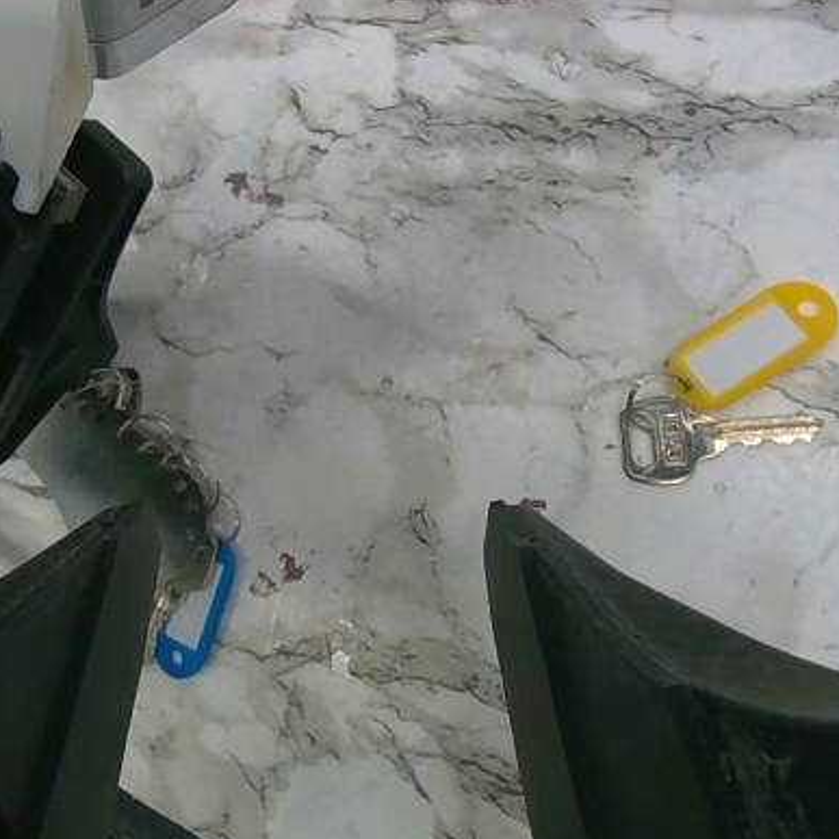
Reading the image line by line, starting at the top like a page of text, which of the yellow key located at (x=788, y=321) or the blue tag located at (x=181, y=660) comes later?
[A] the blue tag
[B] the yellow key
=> [A]
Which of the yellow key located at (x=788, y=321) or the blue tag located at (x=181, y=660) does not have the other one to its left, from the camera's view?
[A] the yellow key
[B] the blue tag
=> [B]
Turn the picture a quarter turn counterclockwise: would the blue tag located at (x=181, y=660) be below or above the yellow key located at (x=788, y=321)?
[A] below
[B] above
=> [A]
